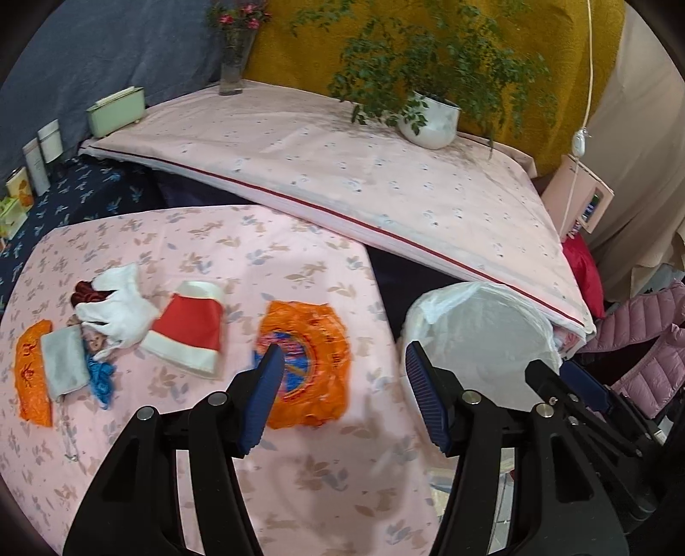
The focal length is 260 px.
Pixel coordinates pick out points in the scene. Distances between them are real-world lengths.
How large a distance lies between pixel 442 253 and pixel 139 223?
0.454 m

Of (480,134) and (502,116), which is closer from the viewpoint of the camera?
(502,116)

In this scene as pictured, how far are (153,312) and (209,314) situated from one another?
0.211ft

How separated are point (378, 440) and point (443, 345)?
25.7 centimetres

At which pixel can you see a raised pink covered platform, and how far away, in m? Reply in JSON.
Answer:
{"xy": [343, 180], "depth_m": 0.393}

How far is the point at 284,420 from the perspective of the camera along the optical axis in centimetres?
19.1

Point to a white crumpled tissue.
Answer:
(116, 308)

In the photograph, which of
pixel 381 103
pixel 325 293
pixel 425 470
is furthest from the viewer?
pixel 381 103

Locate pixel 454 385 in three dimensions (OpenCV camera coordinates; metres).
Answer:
(0.040, 0.039, 0.084)

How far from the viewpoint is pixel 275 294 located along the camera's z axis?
286 millimetres

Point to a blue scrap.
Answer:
[101, 377]

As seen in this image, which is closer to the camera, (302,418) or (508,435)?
(508,435)

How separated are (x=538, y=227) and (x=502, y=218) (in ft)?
0.459

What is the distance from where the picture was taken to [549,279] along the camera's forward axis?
0.348 metres

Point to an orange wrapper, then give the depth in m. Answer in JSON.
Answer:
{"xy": [308, 359], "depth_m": 0.235}

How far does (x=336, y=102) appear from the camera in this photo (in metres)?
0.787

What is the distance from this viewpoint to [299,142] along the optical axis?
1.584ft

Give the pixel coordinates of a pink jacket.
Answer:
(637, 322)

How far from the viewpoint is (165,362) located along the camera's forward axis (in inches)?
8.20

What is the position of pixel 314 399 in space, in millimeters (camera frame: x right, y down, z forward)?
(-25, 104, 206)

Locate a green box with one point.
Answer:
[116,111]

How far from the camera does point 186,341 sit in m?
0.198

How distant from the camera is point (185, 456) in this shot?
0.157 metres
